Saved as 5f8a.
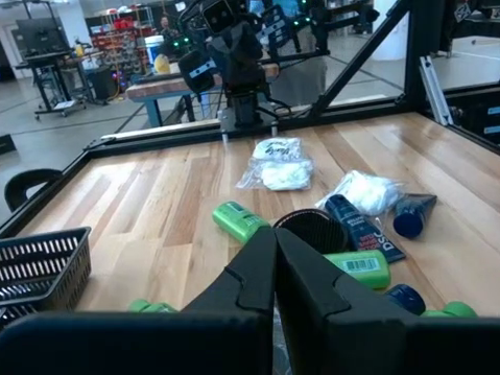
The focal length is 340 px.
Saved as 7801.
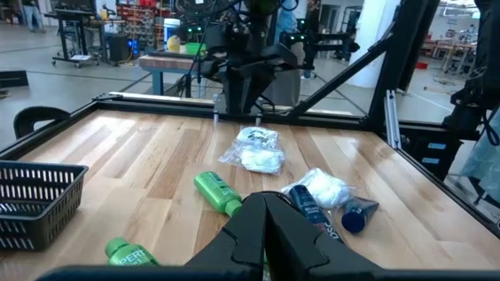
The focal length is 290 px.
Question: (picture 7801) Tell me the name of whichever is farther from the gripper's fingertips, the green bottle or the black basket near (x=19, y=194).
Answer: black basket

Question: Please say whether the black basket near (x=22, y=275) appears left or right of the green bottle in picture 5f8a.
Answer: left

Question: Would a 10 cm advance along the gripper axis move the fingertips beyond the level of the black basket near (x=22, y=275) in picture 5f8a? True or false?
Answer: false

